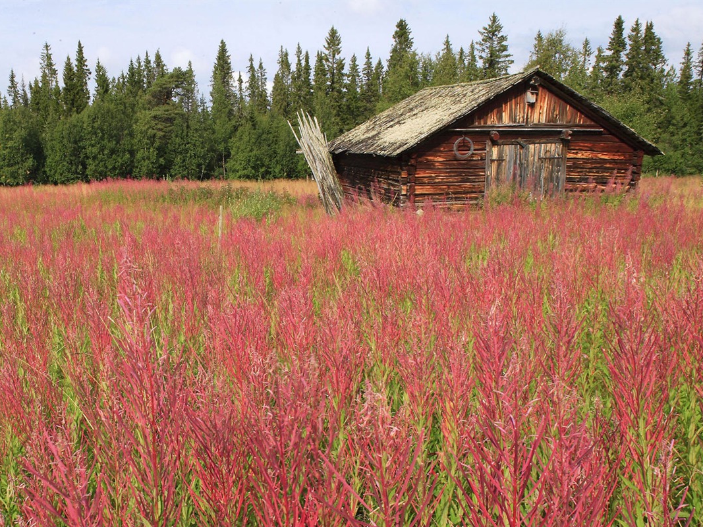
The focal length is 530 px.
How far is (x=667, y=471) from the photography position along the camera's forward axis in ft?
3.87

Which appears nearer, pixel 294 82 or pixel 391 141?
pixel 391 141

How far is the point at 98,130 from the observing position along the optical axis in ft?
117

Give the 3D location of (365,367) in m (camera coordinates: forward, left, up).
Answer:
(2.81, -0.07, -0.55)

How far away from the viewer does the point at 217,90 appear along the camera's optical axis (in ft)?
153

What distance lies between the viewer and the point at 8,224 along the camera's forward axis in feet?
28.0

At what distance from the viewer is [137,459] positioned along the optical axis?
1.58 metres

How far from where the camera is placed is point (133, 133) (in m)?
37.8

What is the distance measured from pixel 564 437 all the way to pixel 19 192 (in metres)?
18.4

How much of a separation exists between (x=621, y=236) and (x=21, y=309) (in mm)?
5895

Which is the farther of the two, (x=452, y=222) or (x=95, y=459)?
(x=452, y=222)

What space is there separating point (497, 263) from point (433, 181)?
10653 millimetres

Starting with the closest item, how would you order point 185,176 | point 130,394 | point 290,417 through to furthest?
point 290,417
point 130,394
point 185,176

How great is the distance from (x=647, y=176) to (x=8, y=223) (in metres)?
35.0

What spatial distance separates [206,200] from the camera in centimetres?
1641

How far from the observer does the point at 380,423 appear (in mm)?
1086

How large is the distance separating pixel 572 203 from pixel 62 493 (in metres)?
9.60

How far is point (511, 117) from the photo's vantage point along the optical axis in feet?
47.9

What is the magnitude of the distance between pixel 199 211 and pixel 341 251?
6.59 metres

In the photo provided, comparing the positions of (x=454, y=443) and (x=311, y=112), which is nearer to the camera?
(x=454, y=443)

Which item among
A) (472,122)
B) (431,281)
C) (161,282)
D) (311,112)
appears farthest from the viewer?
(311,112)

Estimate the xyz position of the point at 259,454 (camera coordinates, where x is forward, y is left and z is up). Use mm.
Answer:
(1243, 217, -449)

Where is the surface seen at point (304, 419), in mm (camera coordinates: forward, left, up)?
(1448, 130, -428)
